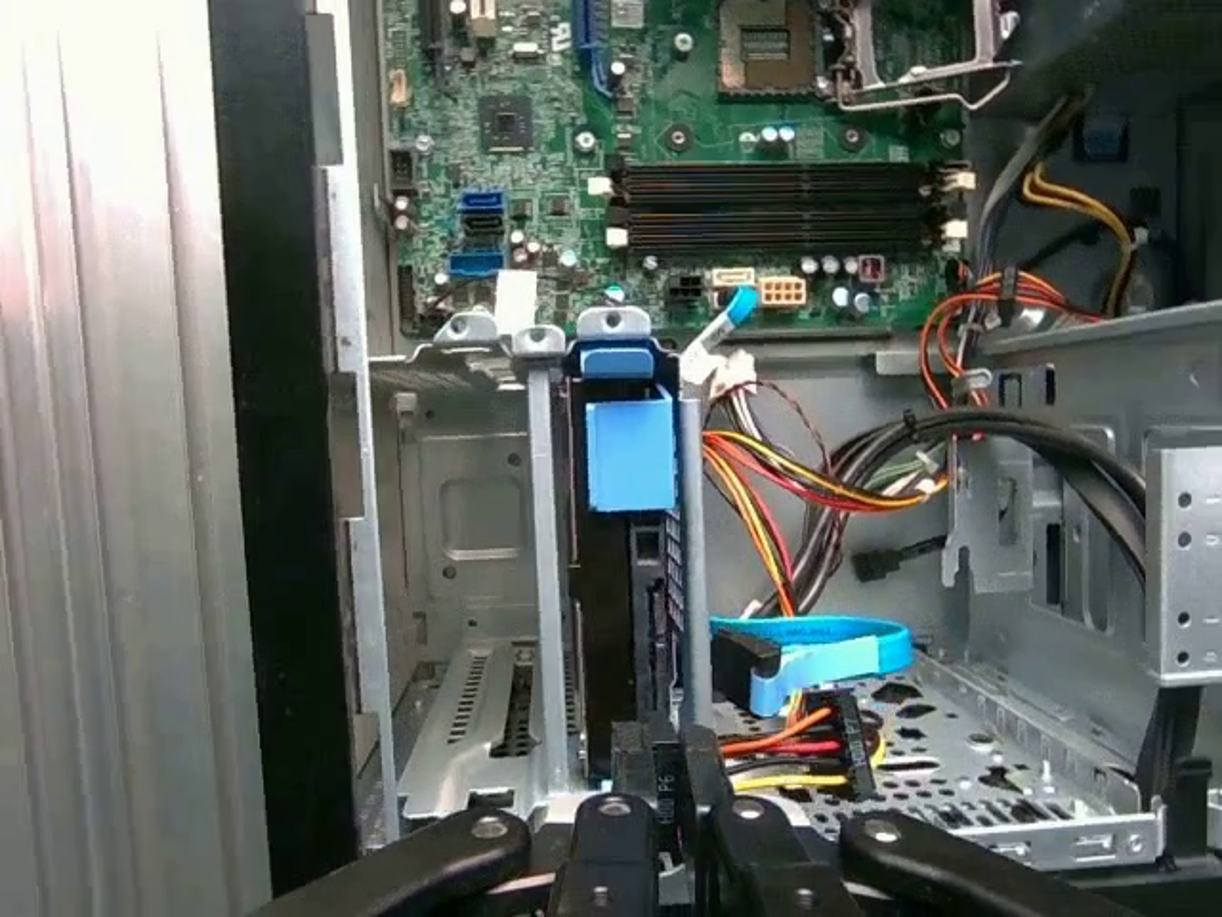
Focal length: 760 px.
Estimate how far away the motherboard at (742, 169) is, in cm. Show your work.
Real size ≈ 24.1 cm
Edges: (390, 169), (963, 169)
Apparent size = 963 − 390 = 573 px
Distance = focal length × real size / apparent size = 760 × 24.1 / 573 = 32.0 cm
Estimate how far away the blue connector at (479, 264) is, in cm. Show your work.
Real size ≈ 2.3 cm
Edges: (449, 264), (505, 264)
Apparent size = 505 − 449 = 56 px
Distance = focal length × real size / apparent size = 760 × 2.3 / 56 = 31.2 cm
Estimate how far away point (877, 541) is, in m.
0.352
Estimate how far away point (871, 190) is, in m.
0.324
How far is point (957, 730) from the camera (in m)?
0.269
